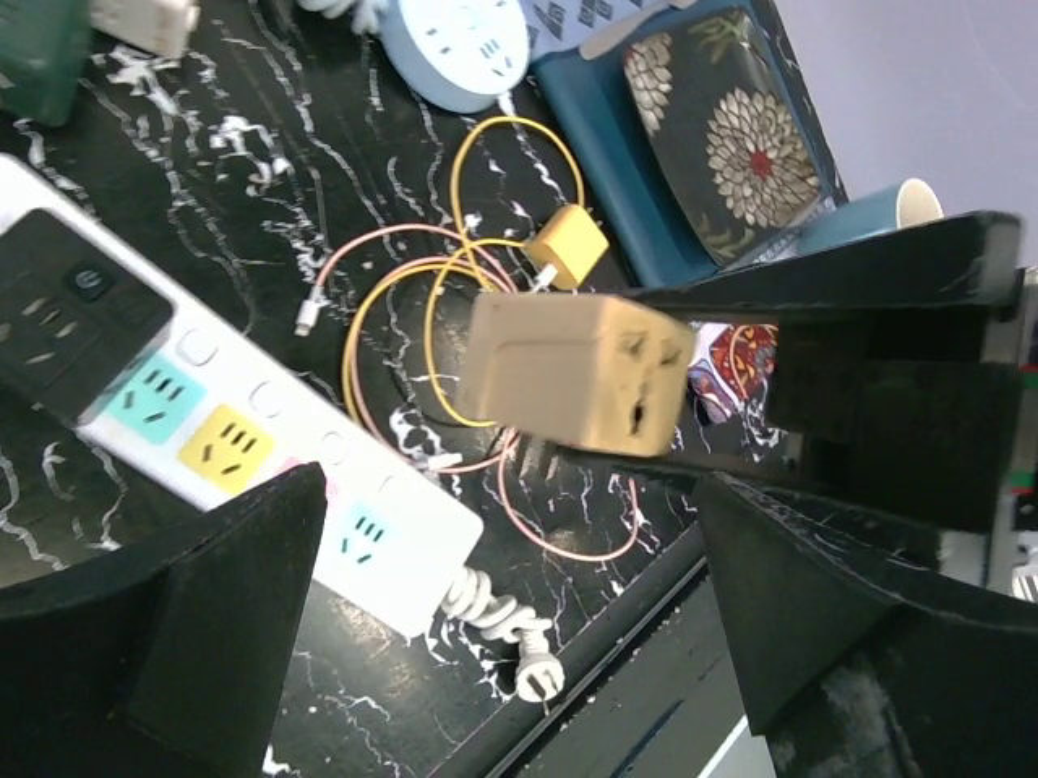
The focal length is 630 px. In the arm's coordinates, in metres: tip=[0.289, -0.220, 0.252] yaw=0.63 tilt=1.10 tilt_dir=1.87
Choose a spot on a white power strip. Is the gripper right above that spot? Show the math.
White power strip: pixel (211, 417)
Where the gripper would land: (284, 478)
Error right in the image ≈ -0.043 m
Error up in the image ≈ 0.029 m
Image right, in the arm's axes = (cos(yaw), sin(yaw)) = (cos(0.63), sin(0.63)) = (0.808, 0.589)
Image up, in the arm's axes = (-sin(yaw), cos(yaw)) = (-0.589, 0.808)
Move = error right × image right + error up × image up = -0.043 × (0.808, 0.589) + 0.029 × (-0.589, 0.808) = (-0.052, -0.002) m
Target = tip + move = (0.289, -0.220) + (-0.052, -0.002) = (0.237, -0.222) m
Distance to move = √((-0.052)² + (-0.002)²) = 0.052 m
Lined up (within 0.02 m)? 0.052 ≥ 0.02, so no
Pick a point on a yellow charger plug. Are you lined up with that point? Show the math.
Yellow charger plug: pixel (571, 243)
Where the gripper would land: (284, 478)
Error right in the image ≈ 0.172 m
Error up in the image ≈ 0.163 m
Image right, in the arm's axes = (cos(yaw), sin(yaw)) = (cos(0.63), sin(0.63)) = (0.808, 0.589)
Image up, in the arm's axes = (-sin(yaw), cos(yaw)) = (-0.589, 0.808)
Move = error right × image right + error up × image up = 0.172 × (0.808, 0.589) + 0.163 × (-0.589, 0.808) = (0.043, 0.233) m
Target = tip + move = (0.289, -0.220) + (0.043, 0.233) = (0.332, 0.013) m
Distance to move = √(0.043² + 0.233²) = 0.237 m
Lined up (within 0.02 m)? 0.237 ≥ 0.02, so no
